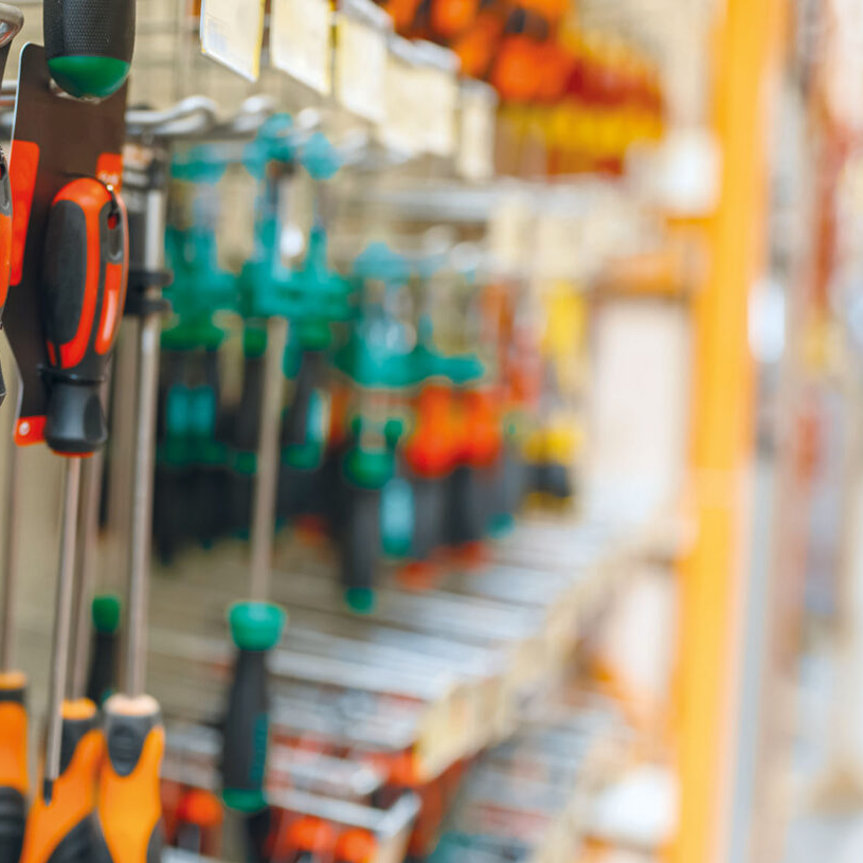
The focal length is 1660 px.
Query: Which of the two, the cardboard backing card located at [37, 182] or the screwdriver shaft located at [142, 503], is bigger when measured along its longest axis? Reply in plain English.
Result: Looking at the cardboard backing card located at [37, 182] and the screwdriver shaft located at [142, 503], the one that is larger in reality is the screwdriver shaft.
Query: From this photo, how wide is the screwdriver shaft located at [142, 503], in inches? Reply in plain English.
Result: The physical width of the screwdriver shaft located at [142, 503] comes out to 0.3 inches.
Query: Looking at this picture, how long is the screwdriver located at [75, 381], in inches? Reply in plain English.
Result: Judging from the image, the screwdriver located at [75, 381] is about 8.5 inches long.
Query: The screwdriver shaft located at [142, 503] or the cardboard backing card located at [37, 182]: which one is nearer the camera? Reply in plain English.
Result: Of the two, the screwdriver shaft located at [142, 503] and the cardboard backing card located at [37, 182], the one nearest the camera is the cardboard backing card.
